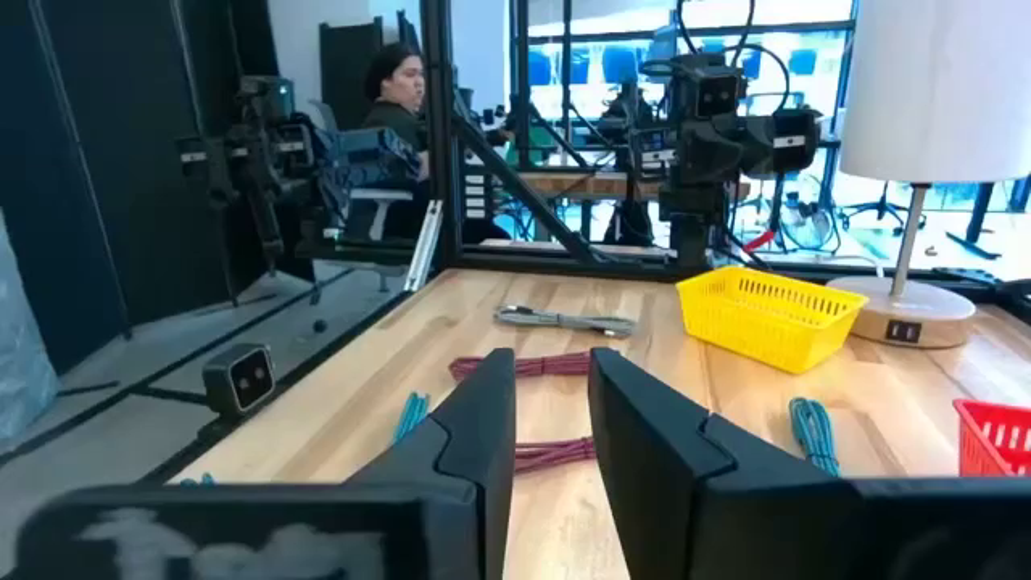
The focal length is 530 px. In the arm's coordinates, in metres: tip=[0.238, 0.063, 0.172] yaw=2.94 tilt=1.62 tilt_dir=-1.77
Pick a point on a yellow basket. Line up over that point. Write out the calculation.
Yellow basket: at (778, 319)
Where the gripper would land: below the picture
Offset right in the picture ≈ 0.225 m
Offset up in the picture ≈ 0.349 m
Picture right, in the arm's axes = (cos(yaw), sin(yaw)) = (cos(2.94), sin(2.94)) = (-0.980, 0.200)
Picture up, in the arm's axes = (-sin(yaw), cos(yaw)) = (-0.200, -0.980)
Move = offset right * picture right + offset up * picture up = 0.225 * (-0.980, 0.200) + 0.349 * (-0.200, -0.980) = (-0.290, -0.297) m
Goal = tip + move = (0.238, 0.063) + (-0.290, -0.297) = (-0.052, -0.234) m
Distance to move = sqrt((-0.290)^2 + (-0.297)^2) = 0.415 m
Lined up before moving (within 0.02 m)? 0.415 >= 0.02, so no
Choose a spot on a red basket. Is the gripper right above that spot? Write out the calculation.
Red basket: at (993, 424)
Where the gripper would land: below the picture
Offset right in the picture ≈ 0.287 m
Offset up in the picture ≈ 0.191 m
Picture right, in the arm's axes = (cos(yaw), sin(yaw)) = (cos(2.94), sin(2.94)) = (-0.980, 0.200)
Picture up, in the arm's axes = (-sin(yaw), cos(yaw)) = (-0.200, -0.980)
Move = offset right * picture right + offset up * picture up = 0.287 * (-0.980, 0.200) + 0.191 * (-0.200, -0.980) = (-0.319, -0.130) m
Goal = tip + move = (0.238, 0.063) + (-0.319, -0.130) = (-0.081, -0.067) m
Distance to move = sqrt((-0.319)^2 + (-0.130)^2) = 0.344 m
Lined up (within 0.02 m)? 0.344 >= 0.02, so no
